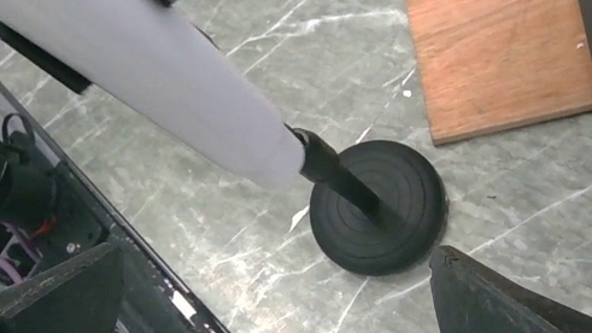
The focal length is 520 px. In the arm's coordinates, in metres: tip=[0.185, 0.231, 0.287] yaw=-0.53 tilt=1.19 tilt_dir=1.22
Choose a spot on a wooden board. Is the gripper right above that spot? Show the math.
Wooden board: pixel (496, 19)
Spot straight below the gripper: (436, 308)
Error right in the image ≈ 0.065 m
Error up in the image ≈ 0.219 m
Image right, in the arm's axes = (cos(yaw), sin(yaw)) = (cos(-0.53), sin(-0.53)) = (0.863, -0.506)
Image up, in the arm's axes = (-sin(yaw), cos(yaw)) = (0.506, 0.863)
Move = error right × image right + error up × image up = 0.065 × (0.863, -0.506) + 0.219 × (0.506, 0.863) = (0.167, 0.156) m
Target = tip + move = (0.185, 0.231) + (0.167, 0.156) = (0.352, 0.387) m
Distance to move = √(0.167² + 0.156²) = 0.229 m
Lined up (within 0.02 m)? 0.229 ≥ 0.02, so no
